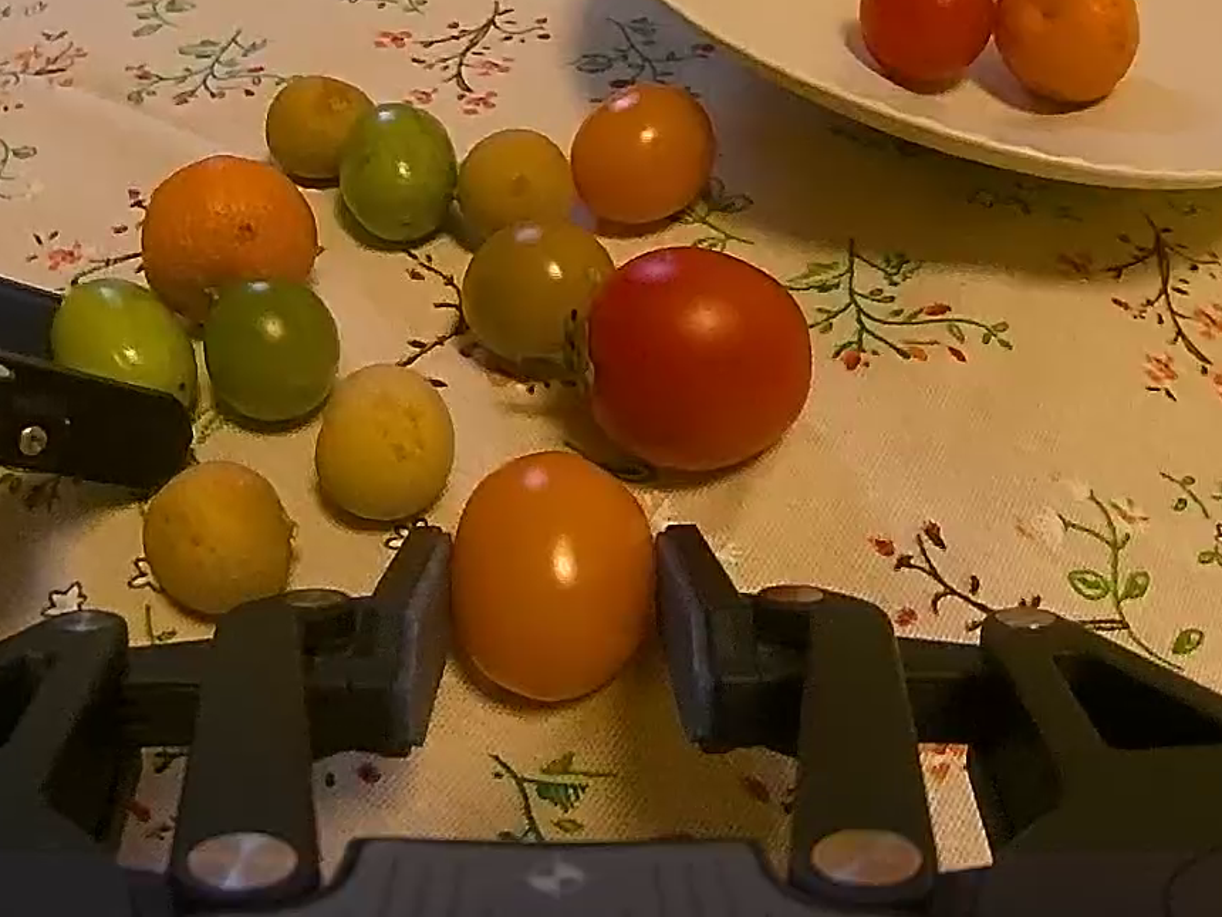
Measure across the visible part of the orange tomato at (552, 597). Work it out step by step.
Actual size ~ 3.5 cm
Endpoints: (552, 452), (552, 701)
Apparent size = 701 - 452 = 249 px
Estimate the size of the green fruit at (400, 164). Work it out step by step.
Actual size ~ 3.1 cm
Endpoints: (375, 238), (419, 109)
Apparent size = sqrt((419 - 375)**2 + (238 - 109)**2) = 136 px
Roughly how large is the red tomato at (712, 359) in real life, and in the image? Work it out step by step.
Actual size ~ 3.8 cm
Endpoints: (588, 359), (812, 359)
Apparent size = 812 - 588 = 224 px
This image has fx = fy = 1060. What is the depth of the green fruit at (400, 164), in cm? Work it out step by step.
Distance from the camera = focal length * actual size / apparent size = 1060 * 3.1 / 136 = 24.2 cm
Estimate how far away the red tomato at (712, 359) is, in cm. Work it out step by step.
Distance from the camera = focal length * actual size / apparent size = 1060 * 3.8 / 224 = 18.0 cm
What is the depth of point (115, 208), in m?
0.252
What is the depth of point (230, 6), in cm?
32.6
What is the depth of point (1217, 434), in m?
0.183
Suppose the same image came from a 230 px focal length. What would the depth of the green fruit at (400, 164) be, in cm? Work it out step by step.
Distance from the camera = focal length * actual size / apparent size = 230 * 3.1 / 136 = 5.2 cm
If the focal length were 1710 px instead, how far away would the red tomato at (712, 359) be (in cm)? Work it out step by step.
Distance from the camera = focal length * actual size / apparent size = 1710 * 3.8 / 224 = 29.0 cm
